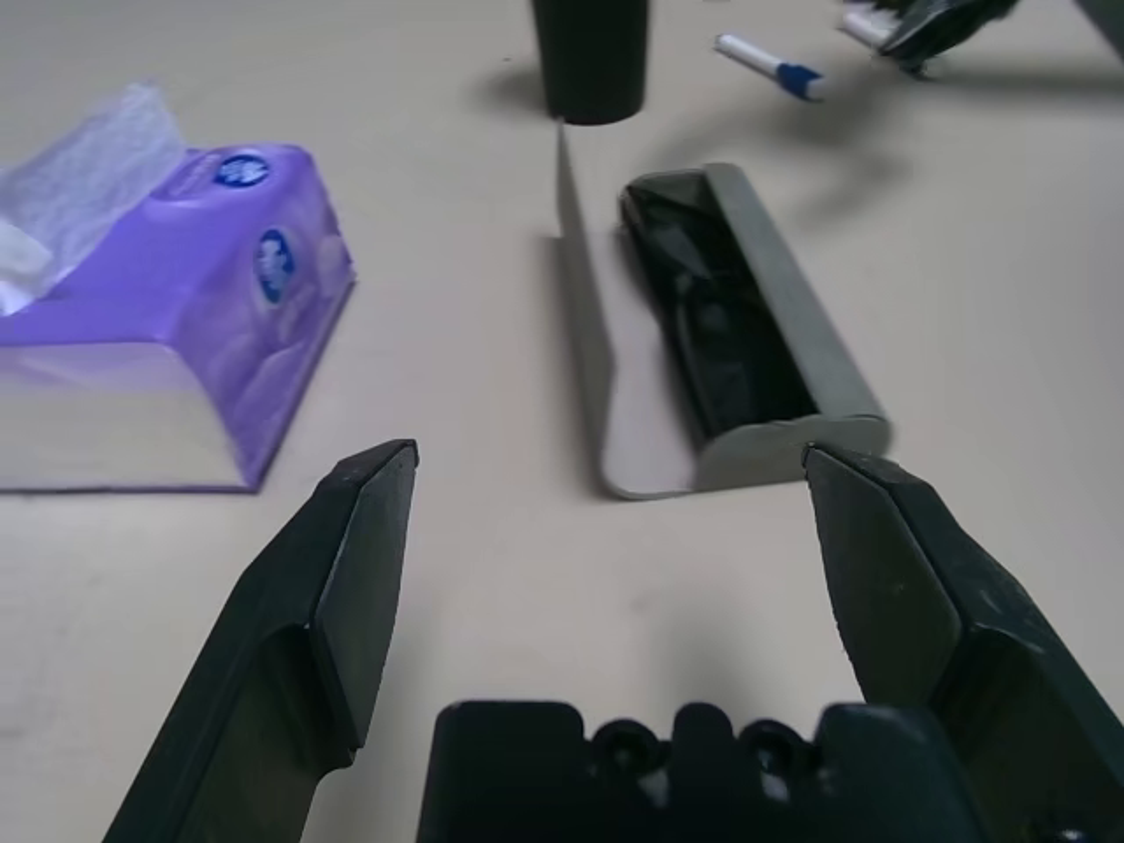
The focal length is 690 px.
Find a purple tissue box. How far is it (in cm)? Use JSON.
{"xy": [158, 369], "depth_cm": 18.5}
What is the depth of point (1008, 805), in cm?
7.1
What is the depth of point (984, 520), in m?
0.187
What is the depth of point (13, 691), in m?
0.177
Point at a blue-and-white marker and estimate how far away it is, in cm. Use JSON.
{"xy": [798, 79], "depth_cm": 39.4}
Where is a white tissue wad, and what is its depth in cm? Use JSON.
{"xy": [64, 197], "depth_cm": 21.2}
